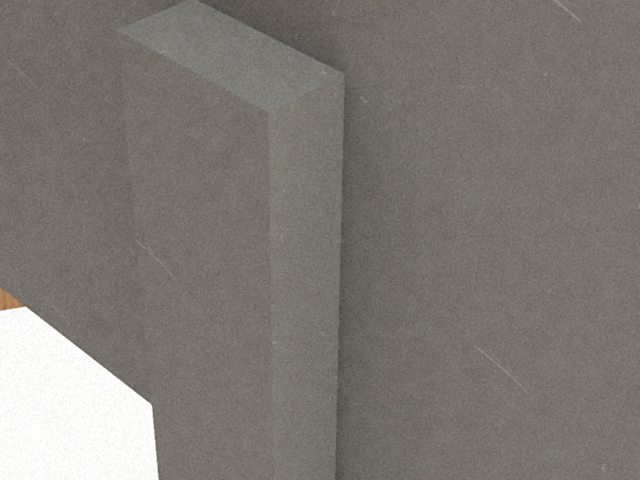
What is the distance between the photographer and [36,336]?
0.665m

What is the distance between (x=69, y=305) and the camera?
1.596 feet

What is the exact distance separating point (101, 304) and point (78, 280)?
0.013 meters

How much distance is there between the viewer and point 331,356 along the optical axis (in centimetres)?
36.9

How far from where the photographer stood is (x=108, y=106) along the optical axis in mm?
406

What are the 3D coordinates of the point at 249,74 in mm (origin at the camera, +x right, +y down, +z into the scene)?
(-17, -39, 317)

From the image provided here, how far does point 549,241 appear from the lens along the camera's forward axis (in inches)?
11.59

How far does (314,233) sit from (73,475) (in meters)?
0.295

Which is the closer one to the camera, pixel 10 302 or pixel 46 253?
pixel 46 253

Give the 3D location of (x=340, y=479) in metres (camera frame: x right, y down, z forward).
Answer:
(0.006, 0.072, 0.402)

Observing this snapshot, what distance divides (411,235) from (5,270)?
236 millimetres

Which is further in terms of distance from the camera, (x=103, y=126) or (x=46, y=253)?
(x=46, y=253)

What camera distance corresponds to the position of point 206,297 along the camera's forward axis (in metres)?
0.359

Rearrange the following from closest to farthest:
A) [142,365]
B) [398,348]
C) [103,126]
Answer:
[398,348]
[103,126]
[142,365]

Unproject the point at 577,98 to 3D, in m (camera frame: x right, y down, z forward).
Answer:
(0.052, -0.029, 0.271)

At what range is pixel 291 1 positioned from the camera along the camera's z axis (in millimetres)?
323

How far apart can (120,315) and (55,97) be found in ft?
0.264

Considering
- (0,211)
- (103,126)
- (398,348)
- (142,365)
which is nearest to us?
(398,348)

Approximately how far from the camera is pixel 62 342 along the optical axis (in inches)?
26.06

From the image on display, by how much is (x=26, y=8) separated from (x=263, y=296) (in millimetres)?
140

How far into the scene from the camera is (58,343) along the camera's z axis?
2.170ft

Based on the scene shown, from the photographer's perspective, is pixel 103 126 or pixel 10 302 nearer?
pixel 103 126
